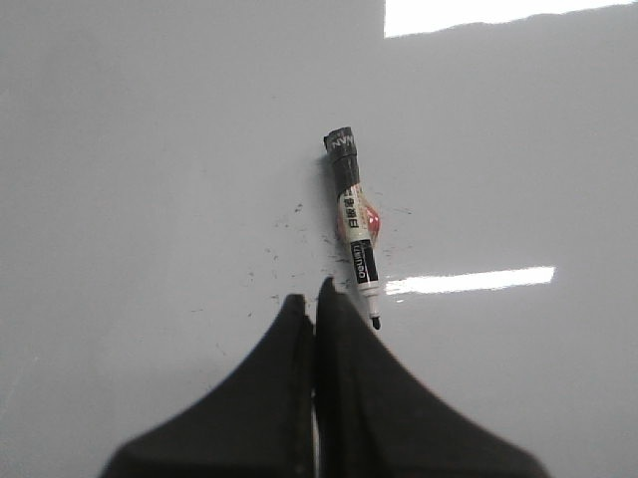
More than 50 centimeters between the camera and point (x=530, y=440)? Yes or no?
no

Estimate the real-world distance between point (x=428, y=374) and point (x=213, y=191). (in centimeters)
19.8 centimeters

Estimate depth: point (x=79, y=49). (in centimeters)
39.0 centimeters

How far away does point (x=360, y=349) sit from the point where this was shot? (in centimeters)
9.3 centimeters

